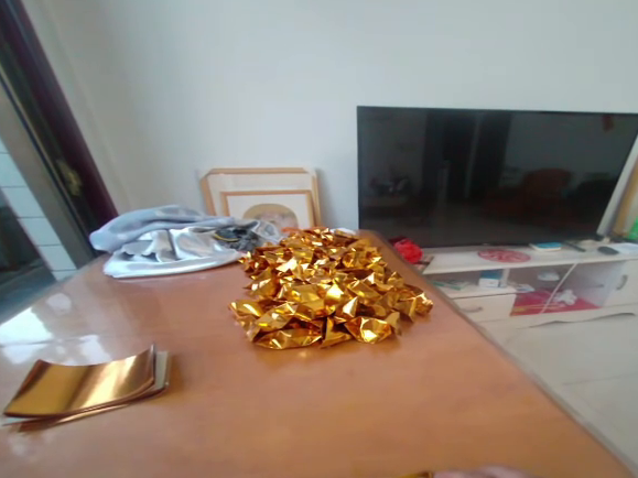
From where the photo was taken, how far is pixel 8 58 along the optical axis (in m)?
1.279

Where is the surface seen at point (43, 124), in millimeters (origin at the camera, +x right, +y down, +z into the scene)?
(-812, -427, 1324)

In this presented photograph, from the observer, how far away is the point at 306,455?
289mm

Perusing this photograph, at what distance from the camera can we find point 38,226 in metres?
1.545

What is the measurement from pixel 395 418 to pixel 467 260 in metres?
1.410

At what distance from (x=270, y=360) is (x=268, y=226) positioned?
2.766 feet

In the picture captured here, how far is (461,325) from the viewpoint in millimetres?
541

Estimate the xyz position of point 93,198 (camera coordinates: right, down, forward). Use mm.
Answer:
(-779, -163, 1443)

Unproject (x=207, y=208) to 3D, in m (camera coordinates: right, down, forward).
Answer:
(-0.484, -0.154, 1.748)

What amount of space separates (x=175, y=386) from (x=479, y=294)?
1469 millimetres

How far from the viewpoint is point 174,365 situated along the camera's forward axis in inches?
18.47

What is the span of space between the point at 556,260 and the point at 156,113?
1927 mm

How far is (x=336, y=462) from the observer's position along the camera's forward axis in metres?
0.276

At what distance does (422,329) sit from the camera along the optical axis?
53.5 centimetres

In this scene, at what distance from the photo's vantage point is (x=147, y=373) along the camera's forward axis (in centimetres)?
42.4

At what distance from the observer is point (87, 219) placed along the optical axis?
1.451 meters

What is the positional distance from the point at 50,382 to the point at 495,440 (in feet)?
1.660
